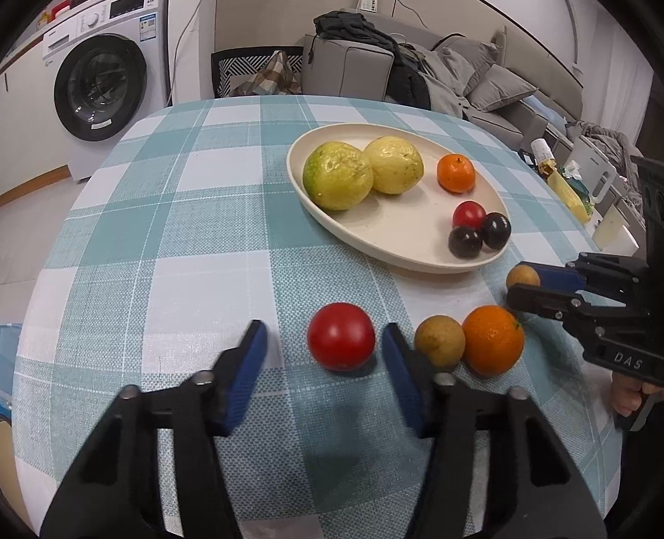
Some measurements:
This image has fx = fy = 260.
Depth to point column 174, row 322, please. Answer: It's roughly 12.2 centimeters from the lens.
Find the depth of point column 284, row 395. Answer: About 11.2 centimeters from the camera.
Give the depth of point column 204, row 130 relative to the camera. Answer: Roughly 25.7 centimeters.
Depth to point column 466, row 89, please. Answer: Maybe 99.1 centimeters.
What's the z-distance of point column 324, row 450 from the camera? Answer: Close to 9.8 centimeters.
